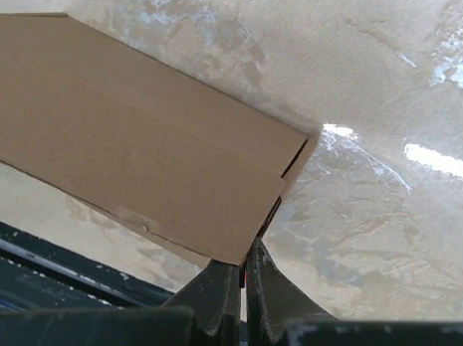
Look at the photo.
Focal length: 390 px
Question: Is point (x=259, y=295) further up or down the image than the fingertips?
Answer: Down

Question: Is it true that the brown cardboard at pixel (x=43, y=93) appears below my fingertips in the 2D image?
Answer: No

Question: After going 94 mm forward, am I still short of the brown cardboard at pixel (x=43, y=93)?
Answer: No

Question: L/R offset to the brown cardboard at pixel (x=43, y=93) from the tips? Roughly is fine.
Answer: Left by 81 mm

